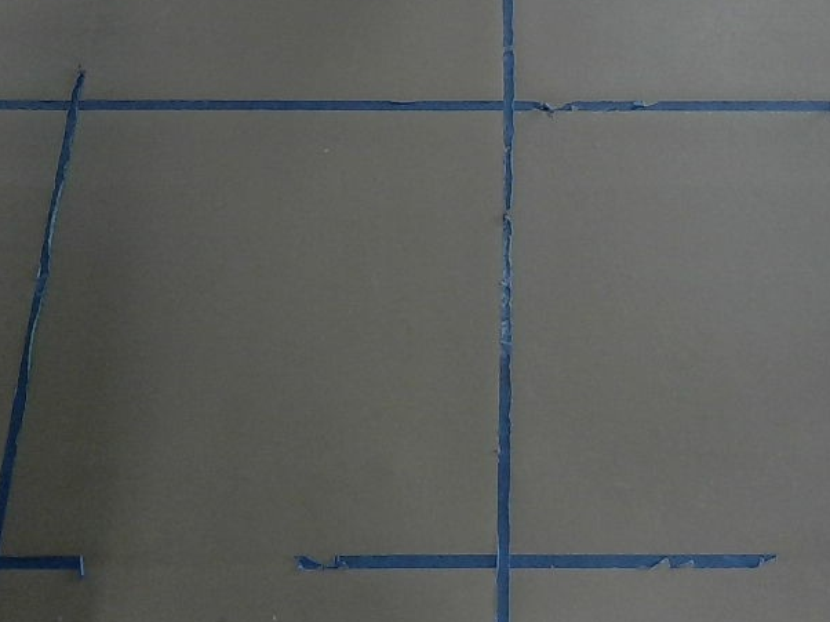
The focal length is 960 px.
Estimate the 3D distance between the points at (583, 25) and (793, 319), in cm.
34.3
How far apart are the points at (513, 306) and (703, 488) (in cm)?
21.8
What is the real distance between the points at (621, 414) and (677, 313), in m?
0.101
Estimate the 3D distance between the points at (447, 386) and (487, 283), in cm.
9.7
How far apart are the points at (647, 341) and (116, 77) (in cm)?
55.3
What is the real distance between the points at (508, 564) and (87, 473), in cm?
34.9
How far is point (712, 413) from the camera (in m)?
0.797
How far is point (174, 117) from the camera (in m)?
0.890
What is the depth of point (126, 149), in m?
0.882
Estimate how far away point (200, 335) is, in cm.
82.0
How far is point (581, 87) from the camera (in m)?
0.905
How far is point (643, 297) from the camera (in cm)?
83.3
